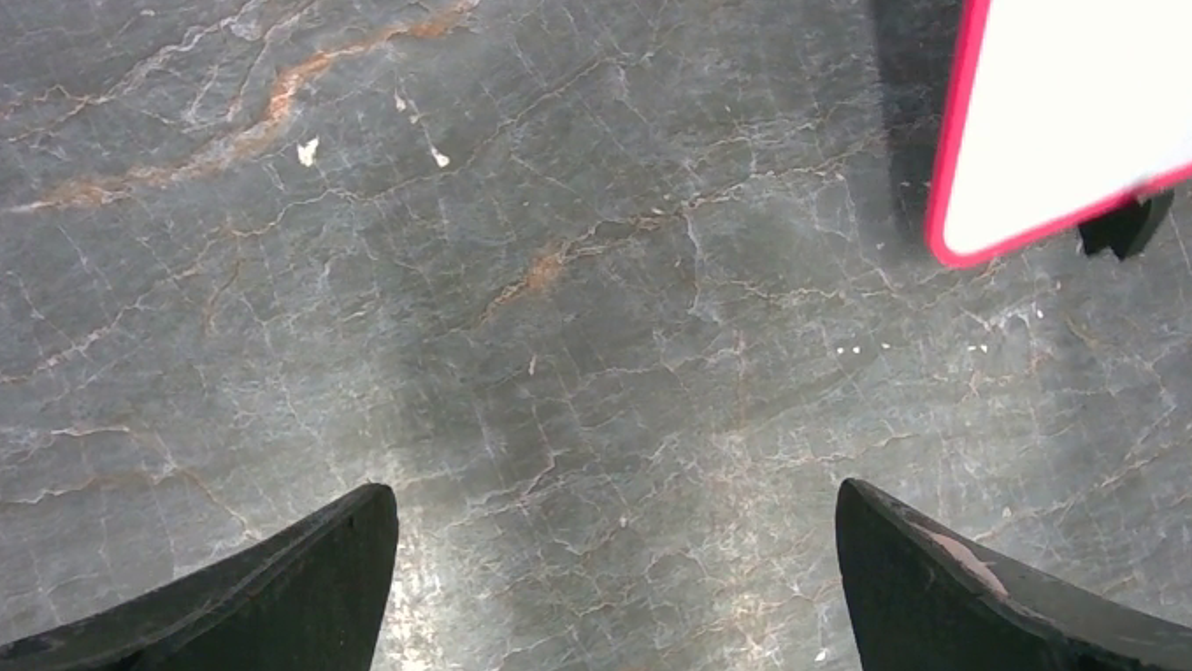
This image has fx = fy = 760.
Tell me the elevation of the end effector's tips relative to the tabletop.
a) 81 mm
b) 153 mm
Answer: b
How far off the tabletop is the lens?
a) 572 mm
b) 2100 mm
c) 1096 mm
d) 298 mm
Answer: d
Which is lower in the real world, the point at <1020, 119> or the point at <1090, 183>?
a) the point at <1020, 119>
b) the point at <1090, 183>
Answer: b
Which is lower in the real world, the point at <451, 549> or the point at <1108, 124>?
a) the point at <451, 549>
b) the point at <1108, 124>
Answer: a
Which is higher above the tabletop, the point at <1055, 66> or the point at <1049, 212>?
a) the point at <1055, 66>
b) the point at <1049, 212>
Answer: a
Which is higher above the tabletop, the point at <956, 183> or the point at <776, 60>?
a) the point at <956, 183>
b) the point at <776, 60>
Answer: a
